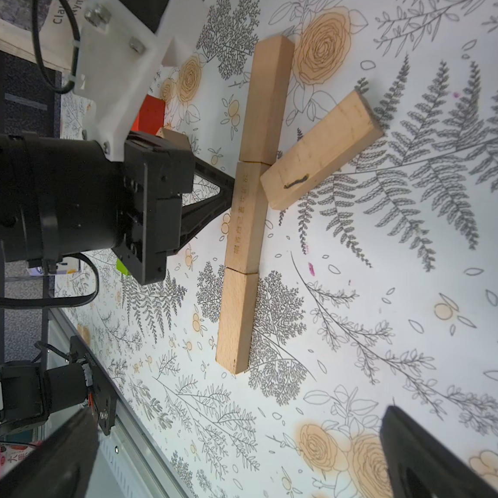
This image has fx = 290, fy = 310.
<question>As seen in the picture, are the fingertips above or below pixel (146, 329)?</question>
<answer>Below.</answer>
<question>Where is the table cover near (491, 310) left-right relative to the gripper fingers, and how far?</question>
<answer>11.2 centimetres to the right.</answer>
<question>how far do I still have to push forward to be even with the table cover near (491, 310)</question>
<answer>4.3 centimetres.</answer>
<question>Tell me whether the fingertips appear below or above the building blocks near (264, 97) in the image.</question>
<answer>Below.</answer>
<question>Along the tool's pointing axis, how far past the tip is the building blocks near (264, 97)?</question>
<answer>15.9 centimetres.</answer>
